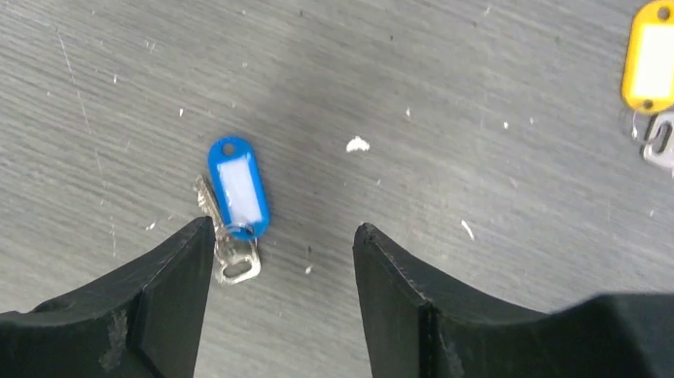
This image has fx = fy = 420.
Operator: In the camera image, does the yellow-orange key at pixel <663, 20> fail to be on the gripper's right?
Robot: no
Operator: After a pan to centre the yellow-orange key at pixel <663, 20> that goes twice as far as needed, on which side of centre does the yellow-orange key at pixel <663, 20> end up, right or left?
Robot: left
Operator: If the image is covered over from the top downward, is the yellow-orange key at pixel <663, 20> hidden before the blue tag at pixel <230, 158>?
Robot: yes
Operator: Suppose the photo is turned upside down. Does the blue tag at pixel <230, 158> end up nearer the top than the yellow-orange key at pixel <663, 20>?
Robot: yes
Operator: Drag the blue tag at pixel <230, 158> horizontally toward the nearest side edge of the frame. Which of its sides is at the front, right or left?
Robot: left
